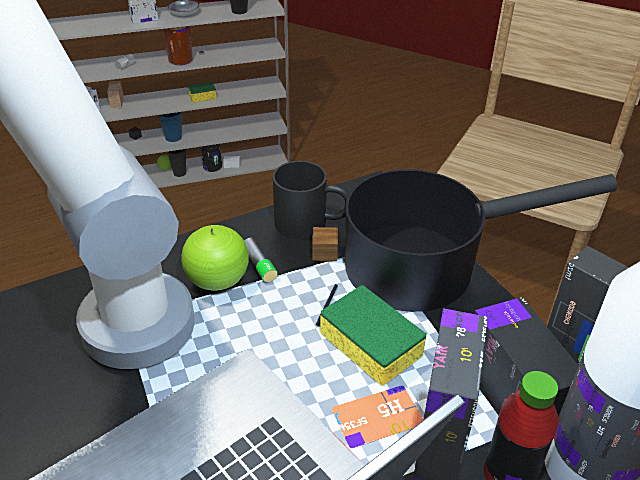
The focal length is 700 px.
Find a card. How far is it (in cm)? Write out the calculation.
Location: (377, 416)
Edge pixels: (340, 428), (413, 404)
Span in pixels = √((413 − 340)² + (428 − 404)²) = 77 px
Physical span ≈ 8.4 cm
Distance from the camera = focal length × physical span ÷ span in pixels = 700 × 8.4 ÷ 77 = 76.4 cm
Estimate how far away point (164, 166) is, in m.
2.676
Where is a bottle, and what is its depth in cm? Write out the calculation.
Location: (524, 430)
Edge pixels: (497, 420), (553, 437)
Span in pixels = √((553 − 497)² + (437 − 420)²) = 59 px
Physical span ≈ 4.9 cm
Distance from the camera = focal length × physical span ÷ span in pixels = 700 × 4.9 ÷ 59 = 58.1 cm
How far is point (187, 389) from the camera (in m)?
0.751
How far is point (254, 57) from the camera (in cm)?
242.9
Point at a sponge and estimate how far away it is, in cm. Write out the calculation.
Location: (372, 334)
Edge pixels: (335, 301), (409, 364)
Span in pixels = √((409 − 335)² + (364 − 301)²) = 97 px
Physical span ≈ 11.1 cm
Distance from the camera = focal length × physical span ÷ span in pixels = 700 × 11.1 ÷ 97 = 80.1 cm
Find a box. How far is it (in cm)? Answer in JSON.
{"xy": [447, 382], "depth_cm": 54.8}
